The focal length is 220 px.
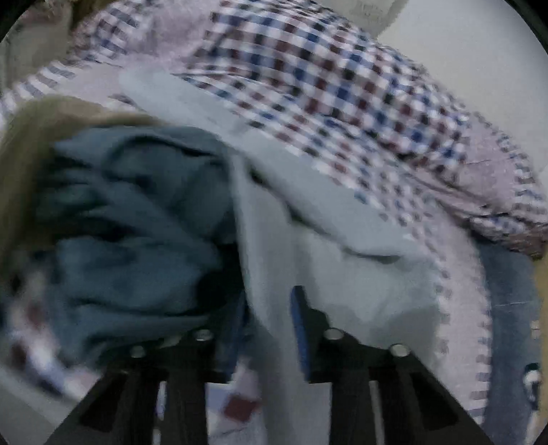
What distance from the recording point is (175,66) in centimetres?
36.5

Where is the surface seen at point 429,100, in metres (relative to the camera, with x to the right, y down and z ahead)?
(0.356, -0.288, 0.356)

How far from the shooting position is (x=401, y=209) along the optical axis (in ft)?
1.285

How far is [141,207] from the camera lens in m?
0.124

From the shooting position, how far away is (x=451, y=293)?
327 millimetres

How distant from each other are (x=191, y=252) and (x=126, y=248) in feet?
0.151

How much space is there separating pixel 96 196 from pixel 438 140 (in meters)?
0.604

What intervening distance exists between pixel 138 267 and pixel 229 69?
0.455m

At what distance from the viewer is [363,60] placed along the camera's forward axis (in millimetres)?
348

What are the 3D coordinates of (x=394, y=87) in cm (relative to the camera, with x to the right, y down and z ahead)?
(26.1, -29.7, 36.3)

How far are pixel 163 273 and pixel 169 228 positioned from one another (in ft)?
0.097

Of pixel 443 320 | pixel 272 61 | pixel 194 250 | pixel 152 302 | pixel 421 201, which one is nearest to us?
pixel 152 302

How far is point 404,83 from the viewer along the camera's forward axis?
36.2 cm

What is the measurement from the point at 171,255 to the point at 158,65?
0.475 meters

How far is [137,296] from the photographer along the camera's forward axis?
109 mm

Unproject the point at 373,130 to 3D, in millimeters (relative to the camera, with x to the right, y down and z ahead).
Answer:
(222, -209, 431)

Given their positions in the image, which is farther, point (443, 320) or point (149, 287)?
point (443, 320)

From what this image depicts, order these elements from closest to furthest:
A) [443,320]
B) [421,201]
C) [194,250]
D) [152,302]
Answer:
[152,302] → [194,250] → [443,320] → [421,201]

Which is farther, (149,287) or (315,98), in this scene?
(315,98)

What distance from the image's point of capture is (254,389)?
0.145 metres

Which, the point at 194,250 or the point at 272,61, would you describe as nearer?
the point at 194,250

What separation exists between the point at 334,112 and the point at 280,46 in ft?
0.616

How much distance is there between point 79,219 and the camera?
105 millimetres
